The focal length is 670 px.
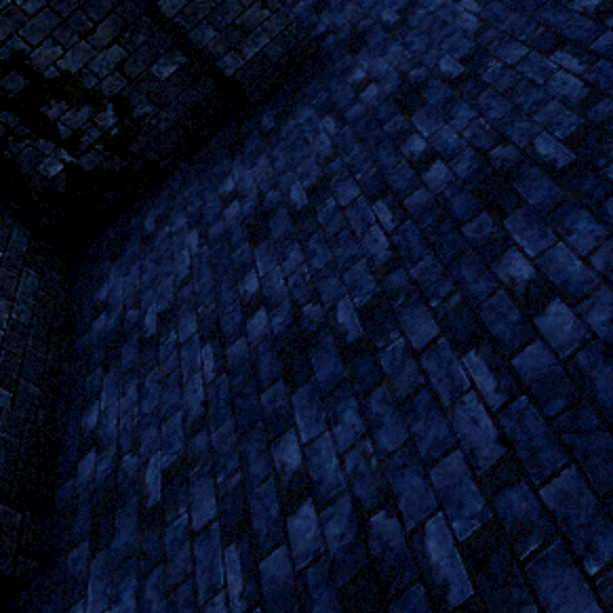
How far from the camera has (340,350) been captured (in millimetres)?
3839

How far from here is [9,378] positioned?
219 inches

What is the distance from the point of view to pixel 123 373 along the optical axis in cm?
533

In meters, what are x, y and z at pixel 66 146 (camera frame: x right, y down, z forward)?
(-2.29, -1.61, 6.76)

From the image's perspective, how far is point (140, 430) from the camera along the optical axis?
4751 mm

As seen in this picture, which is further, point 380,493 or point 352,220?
point 352,220

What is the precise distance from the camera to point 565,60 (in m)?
3.83

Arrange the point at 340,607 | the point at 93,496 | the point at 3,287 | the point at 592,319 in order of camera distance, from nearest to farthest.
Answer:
the point at 592,319 < the point at 340,607 < the point at 93,496 < the point at 3,287

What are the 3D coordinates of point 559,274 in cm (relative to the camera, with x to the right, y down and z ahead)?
(120, -15, 306)

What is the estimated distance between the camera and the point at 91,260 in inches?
279

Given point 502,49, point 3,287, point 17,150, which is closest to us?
point 502,49

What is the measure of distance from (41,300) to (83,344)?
730 millimetres

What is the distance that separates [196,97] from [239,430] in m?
3.88

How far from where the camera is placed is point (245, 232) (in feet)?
17.4

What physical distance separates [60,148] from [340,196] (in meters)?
3.42

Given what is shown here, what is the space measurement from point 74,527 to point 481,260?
299cm

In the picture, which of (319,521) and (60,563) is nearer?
(319,521)

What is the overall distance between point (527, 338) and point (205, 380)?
2.26m

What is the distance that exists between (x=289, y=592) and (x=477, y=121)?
2798 millimetres

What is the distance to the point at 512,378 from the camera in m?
2.96

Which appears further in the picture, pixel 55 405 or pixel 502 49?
pixel 55 405

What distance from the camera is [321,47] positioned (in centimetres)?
644

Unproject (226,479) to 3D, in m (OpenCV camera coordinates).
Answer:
(-0.39, 0.88, 3.92)
